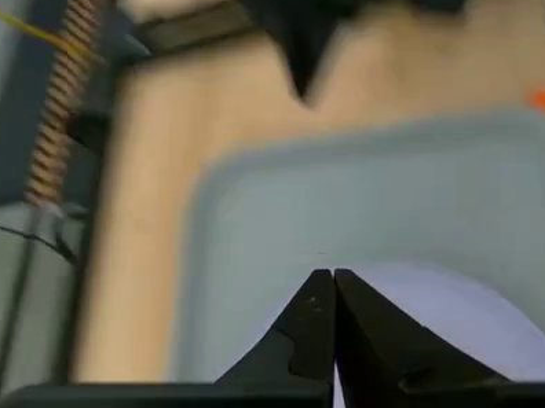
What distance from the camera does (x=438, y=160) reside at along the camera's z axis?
1.176 feet

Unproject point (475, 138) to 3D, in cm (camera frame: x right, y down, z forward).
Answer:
(16.3, -5.3, 35.3)

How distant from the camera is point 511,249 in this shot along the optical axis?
0.315 m

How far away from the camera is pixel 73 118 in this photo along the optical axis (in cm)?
52.7

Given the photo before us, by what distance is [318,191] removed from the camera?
1.280 ft

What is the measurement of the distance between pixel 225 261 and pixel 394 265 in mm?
150

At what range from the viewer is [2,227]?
67.71 inches

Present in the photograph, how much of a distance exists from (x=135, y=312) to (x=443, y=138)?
1.040 ft

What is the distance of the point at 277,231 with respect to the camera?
39.3 centimetres

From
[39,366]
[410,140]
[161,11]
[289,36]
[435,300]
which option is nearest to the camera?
[289,36]

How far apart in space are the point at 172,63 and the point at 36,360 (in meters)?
1.312

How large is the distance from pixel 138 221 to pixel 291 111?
7.44 inches

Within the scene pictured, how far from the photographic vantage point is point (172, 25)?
1.723ft

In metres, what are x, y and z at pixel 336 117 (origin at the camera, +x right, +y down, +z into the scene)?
(0.059, -0.080, 0.411)

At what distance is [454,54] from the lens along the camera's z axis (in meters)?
0.387

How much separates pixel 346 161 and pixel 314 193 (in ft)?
0.128

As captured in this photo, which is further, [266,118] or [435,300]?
[266,118]

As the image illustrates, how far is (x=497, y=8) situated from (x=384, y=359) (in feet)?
1.373

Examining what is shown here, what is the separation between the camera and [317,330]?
0.240ft

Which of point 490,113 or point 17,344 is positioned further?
point 17,344

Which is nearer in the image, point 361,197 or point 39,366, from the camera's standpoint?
point 361,197

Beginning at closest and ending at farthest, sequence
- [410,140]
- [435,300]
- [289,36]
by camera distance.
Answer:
[289,36] → [435,300] → [410,140]

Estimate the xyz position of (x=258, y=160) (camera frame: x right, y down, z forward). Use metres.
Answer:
(-0.013, -0.041, 0.426)
